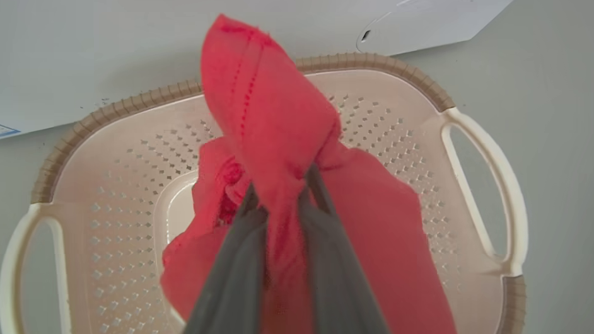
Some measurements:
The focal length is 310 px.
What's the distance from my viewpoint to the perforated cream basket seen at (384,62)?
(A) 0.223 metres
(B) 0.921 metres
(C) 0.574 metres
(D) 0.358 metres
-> A
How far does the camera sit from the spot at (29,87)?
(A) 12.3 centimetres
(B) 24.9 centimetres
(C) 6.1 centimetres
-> B
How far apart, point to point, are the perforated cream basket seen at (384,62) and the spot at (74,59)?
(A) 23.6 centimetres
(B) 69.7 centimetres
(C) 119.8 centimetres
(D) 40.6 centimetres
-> A
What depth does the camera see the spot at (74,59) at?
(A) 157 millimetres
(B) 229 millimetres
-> B
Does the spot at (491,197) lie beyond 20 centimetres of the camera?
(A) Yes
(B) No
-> A
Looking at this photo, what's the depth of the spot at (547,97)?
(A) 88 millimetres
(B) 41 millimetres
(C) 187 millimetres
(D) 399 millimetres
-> D
